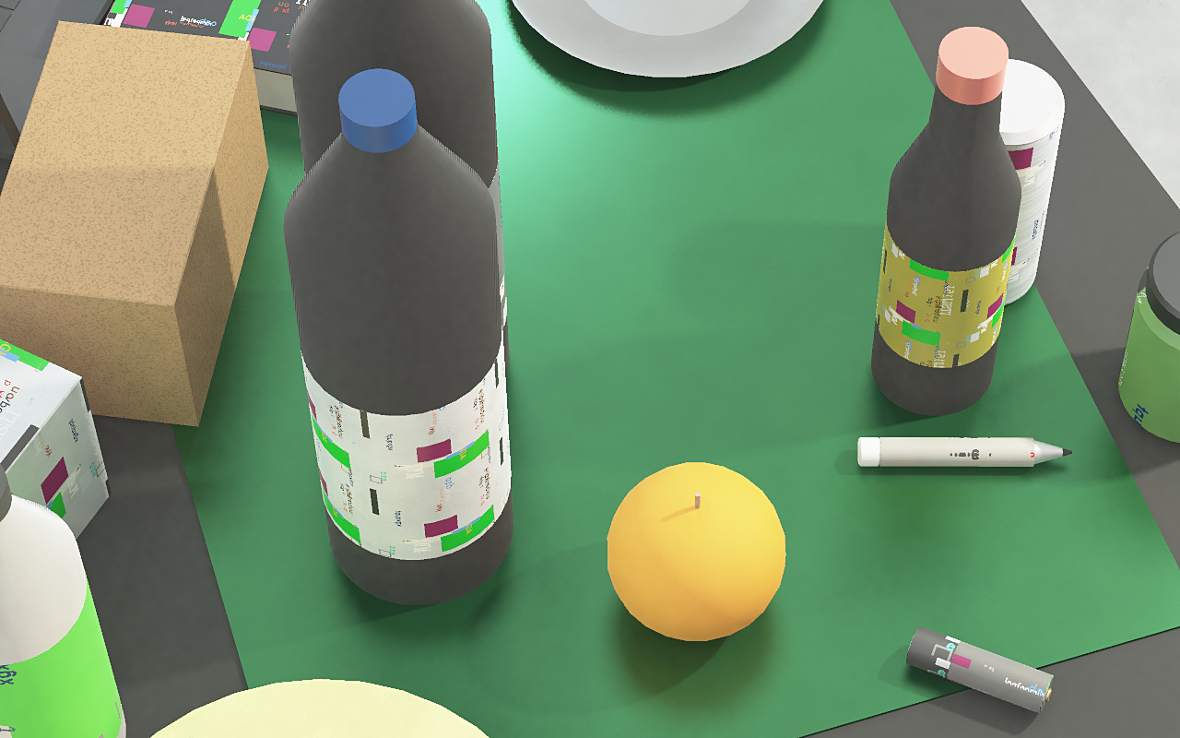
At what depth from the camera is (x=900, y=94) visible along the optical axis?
1618 mm

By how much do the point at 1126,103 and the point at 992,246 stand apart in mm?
1296

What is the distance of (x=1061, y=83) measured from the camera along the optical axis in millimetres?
1623

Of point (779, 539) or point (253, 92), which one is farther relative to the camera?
point (253, 92)

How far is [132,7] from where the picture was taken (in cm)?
161.5

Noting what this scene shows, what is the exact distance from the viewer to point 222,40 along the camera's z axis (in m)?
1.513

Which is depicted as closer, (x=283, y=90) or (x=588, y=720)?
(x=588, y=720)

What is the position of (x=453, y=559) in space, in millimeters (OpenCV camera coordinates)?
(-63, 87, 1413)

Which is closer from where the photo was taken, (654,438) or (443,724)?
(443,724)

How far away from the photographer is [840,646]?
1.423 m

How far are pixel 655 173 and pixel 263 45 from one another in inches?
8.45

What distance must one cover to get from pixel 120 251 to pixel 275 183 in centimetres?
16.6

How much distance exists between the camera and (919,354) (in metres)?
1.460

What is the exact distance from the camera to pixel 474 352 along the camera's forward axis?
130.2 cm

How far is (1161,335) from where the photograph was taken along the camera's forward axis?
143.0cm

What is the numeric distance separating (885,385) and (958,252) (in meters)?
0.124

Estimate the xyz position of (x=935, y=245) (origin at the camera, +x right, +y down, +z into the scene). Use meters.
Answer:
(0.156, -0.056, 1.392)
